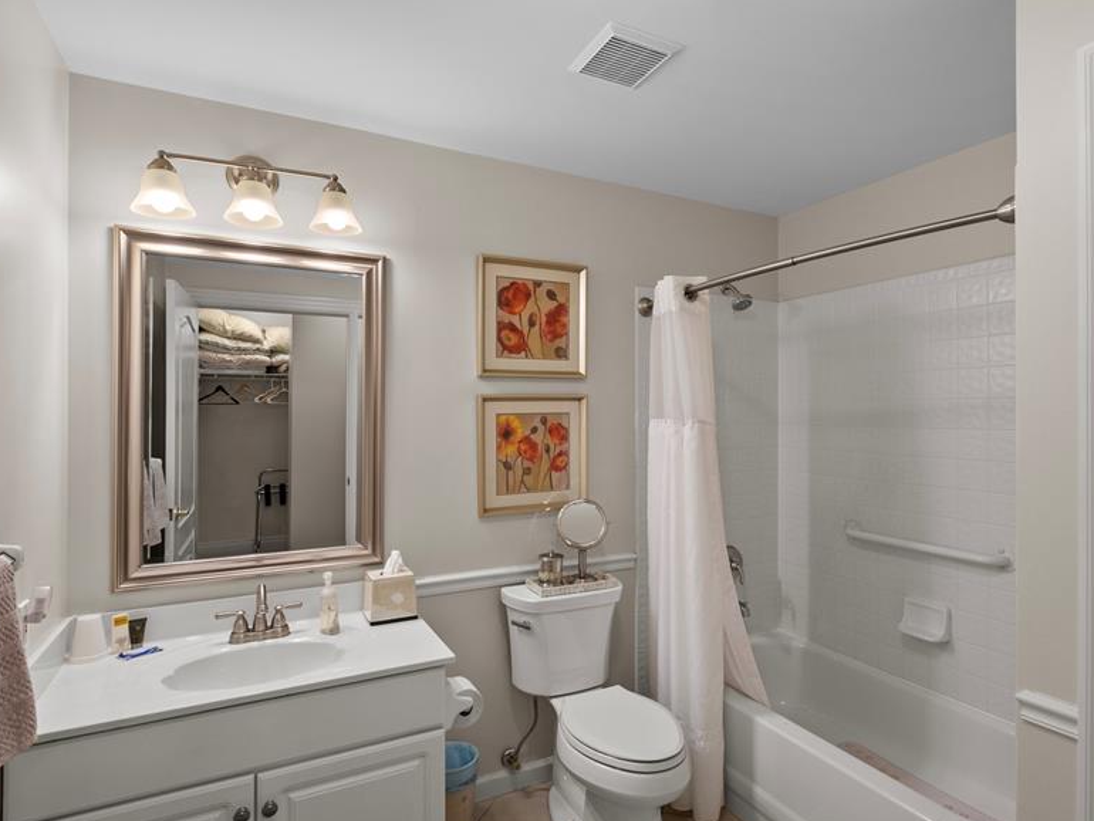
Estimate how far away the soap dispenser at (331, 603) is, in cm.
191.9
